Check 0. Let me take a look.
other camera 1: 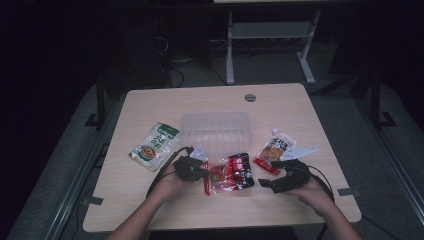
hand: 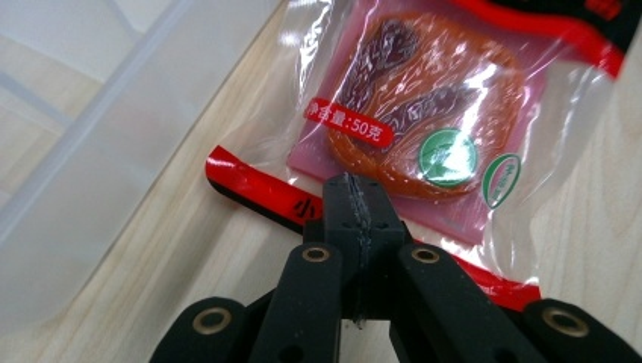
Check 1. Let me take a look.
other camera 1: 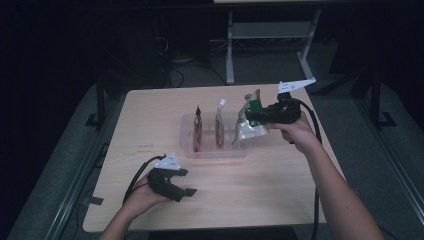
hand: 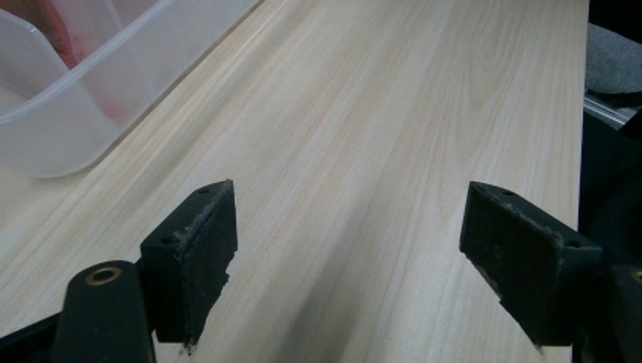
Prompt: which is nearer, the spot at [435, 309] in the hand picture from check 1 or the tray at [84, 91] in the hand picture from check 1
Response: The tray at [84, 91] in the hand picture from check 1 is nearer.

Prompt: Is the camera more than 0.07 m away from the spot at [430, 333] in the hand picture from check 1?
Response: yep

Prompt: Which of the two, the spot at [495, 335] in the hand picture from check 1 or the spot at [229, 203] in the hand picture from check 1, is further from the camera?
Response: Probably the spot at [495, 335] in the hand picture from check 1.

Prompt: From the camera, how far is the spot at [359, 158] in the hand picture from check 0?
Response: It's about 0.098 m away.

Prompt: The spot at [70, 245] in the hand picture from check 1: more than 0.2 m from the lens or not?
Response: nope

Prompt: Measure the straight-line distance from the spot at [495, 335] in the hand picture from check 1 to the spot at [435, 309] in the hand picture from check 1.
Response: About 0.028 m.

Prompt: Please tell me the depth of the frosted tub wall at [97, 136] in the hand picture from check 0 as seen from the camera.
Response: About 0.073 m from the camera.

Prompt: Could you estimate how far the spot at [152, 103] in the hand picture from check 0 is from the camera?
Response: Around 0.087 m.

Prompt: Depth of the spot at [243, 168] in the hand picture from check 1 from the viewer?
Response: Estimated at 0.160 m.

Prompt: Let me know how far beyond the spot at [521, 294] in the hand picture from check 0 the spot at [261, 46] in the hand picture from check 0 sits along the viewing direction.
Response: by 0.043 m

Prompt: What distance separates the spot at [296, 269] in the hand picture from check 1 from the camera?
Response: Close to 0.142 m.

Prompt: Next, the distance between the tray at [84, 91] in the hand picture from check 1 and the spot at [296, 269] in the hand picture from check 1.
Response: My estimate is 0.104 m.

